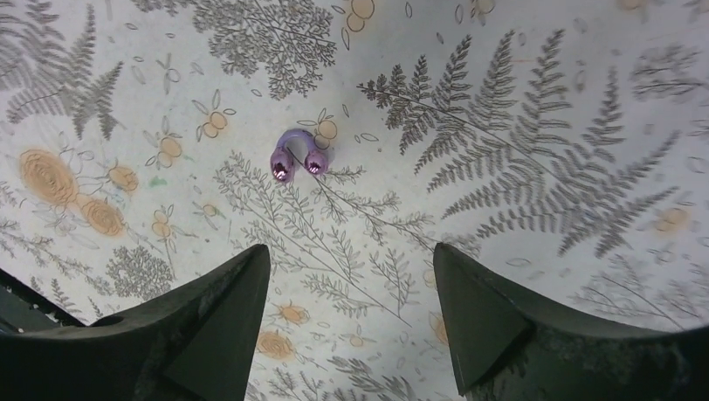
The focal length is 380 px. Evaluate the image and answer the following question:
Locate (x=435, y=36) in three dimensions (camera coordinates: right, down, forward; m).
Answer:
(0.036, -0.073, 0.169)

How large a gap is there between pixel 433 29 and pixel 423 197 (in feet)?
0.273

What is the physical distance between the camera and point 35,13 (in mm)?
196

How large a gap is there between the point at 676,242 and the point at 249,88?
23.3 cm

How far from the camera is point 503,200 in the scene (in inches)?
7.79

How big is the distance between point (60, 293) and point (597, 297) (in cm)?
38.0

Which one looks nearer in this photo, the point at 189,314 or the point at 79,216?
the point at 189,314

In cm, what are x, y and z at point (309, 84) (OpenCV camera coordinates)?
(-2.2, -5.8, 18.8)

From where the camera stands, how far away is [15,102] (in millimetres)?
222

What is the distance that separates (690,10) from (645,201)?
84 mm

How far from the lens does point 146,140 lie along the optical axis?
8.59 inches

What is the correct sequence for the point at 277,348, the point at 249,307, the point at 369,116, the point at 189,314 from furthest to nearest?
the point at 277,348, the point at 369,116, the point at 249,307, the point at 189,314

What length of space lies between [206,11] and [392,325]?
0.688 feet

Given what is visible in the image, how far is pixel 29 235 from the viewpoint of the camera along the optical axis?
270mm

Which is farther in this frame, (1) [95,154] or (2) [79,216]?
(2) [79,216]

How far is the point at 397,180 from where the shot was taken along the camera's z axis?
0.203 m

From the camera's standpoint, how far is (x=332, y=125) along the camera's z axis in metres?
0.196

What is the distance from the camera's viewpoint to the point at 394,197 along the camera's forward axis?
0.682 ft

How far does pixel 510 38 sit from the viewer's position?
0.165 metres

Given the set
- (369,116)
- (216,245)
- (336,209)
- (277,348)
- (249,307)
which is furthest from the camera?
(277,348)

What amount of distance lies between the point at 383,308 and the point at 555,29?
0.179 m

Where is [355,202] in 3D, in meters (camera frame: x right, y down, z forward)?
(0.001, 0.001, 0.213)
